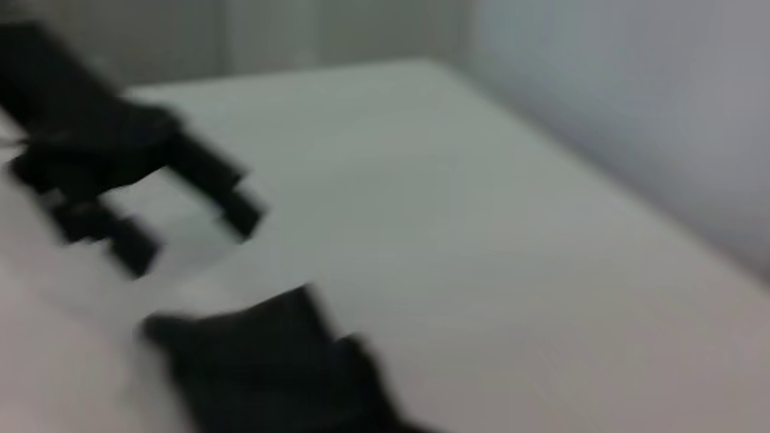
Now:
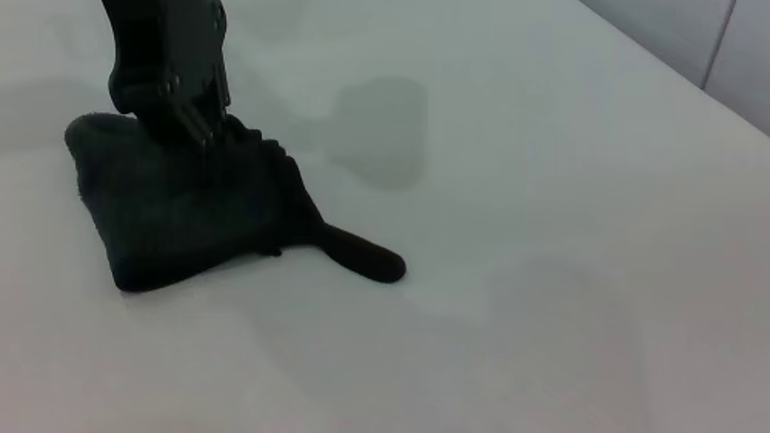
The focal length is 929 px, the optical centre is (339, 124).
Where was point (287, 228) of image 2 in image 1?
[372, 420]
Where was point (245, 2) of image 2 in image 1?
[321, 197]
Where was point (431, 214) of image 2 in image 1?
[512, 406]
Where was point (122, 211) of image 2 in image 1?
[215, 399]
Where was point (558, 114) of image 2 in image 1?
[629, 308]
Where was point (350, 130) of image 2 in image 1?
[427, 320]
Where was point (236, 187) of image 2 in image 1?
[323, 375]
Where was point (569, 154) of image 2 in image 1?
[643, 348]
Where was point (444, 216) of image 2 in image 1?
[524, 408]
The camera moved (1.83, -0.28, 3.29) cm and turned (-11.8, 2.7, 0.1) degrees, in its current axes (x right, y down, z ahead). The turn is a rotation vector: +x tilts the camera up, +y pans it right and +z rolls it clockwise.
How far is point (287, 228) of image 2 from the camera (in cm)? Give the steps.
Same point in image 1: (372, 420)
Lens distortion: small
Without the rotation = (372, 420) rotated by (11.8, -2.7, -0.1) degrees = (328, 219)
Parallax in x = 328 - 287 = 41 px
Pixels from centre = 328 - 339 = -11 px
Depth = (focal length × move right - pixels from centre × move ahead) / parallax = (929 × 1.83 - (-11) × 3.29) / 41 = (1700.07 - (-36.19)) / 41 = 1736.26 / 41 = 42.3 cm
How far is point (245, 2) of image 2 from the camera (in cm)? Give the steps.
Same point in image 1: (321, 197)
Lens distortion: small
Without the rotation = (321, 197) rotated by (11.8, -2.7, -0.1) degrees = (277, 5)
Parallax in x = 277 - 245 = 32 px
Pixels from centre = 277 - 339 = -62 px
Depth = (focal length × move right - pixels from centre × move ahead) / parallax = (929 × 1.83 - (-62) × 3.29) / 32 = (1700.07 - (-203.98)) / 32 = 1904.05 / 32 = 59.5 cm
